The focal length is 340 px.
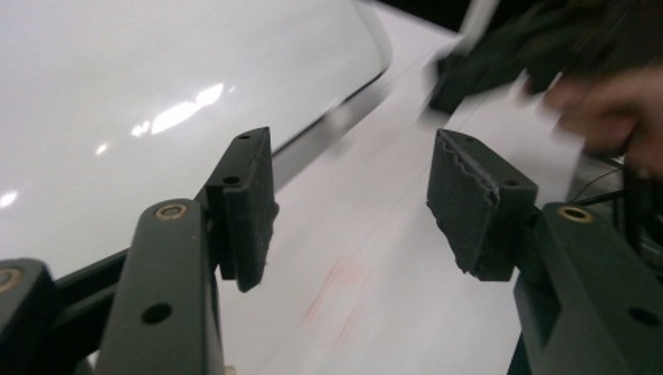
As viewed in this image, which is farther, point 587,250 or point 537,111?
point 537,111

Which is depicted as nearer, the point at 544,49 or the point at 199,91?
the point at 544,49

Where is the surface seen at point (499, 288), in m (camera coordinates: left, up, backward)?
(-0.113, -0.068, -0.228)

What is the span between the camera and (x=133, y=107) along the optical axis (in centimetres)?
19.1

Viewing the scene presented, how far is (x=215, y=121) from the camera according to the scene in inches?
8.60

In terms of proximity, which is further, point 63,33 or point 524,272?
point 63,33

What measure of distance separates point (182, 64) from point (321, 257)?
152 mm

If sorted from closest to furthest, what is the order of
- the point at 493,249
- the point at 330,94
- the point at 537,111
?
the point at 493,249
the point at 330,94
the point at 537,111

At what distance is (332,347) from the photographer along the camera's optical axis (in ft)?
0.62

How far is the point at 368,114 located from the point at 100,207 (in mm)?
241

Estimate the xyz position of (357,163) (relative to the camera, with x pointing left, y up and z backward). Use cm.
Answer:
(-2.2, 2.1, -29.0)

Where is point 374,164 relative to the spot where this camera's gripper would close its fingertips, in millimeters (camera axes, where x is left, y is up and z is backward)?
(-32, 15, -184)

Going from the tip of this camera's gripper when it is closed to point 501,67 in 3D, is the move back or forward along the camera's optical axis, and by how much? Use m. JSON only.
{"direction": "forward", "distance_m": 0.073}

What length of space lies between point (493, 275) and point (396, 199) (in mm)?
183

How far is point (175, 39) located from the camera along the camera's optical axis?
21.2cm

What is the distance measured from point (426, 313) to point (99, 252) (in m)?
0.18

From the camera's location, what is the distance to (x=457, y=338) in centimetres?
20.1

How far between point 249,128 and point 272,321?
0.12 m

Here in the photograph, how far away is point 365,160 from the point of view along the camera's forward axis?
294 mm

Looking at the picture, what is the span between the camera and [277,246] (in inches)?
9.01

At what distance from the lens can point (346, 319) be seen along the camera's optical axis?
0.660 ft

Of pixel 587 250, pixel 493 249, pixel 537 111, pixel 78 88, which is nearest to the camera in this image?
pixel 587 250

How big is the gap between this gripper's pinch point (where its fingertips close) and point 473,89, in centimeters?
11.8

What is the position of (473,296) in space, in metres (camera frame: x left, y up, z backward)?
(-0.093, -0.071, -0.221)

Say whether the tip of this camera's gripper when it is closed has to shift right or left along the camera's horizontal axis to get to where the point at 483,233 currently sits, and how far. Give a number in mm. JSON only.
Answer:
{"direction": "right", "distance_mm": 33}

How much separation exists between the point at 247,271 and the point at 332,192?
181 millimetres

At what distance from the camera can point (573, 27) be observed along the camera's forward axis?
0.18 m
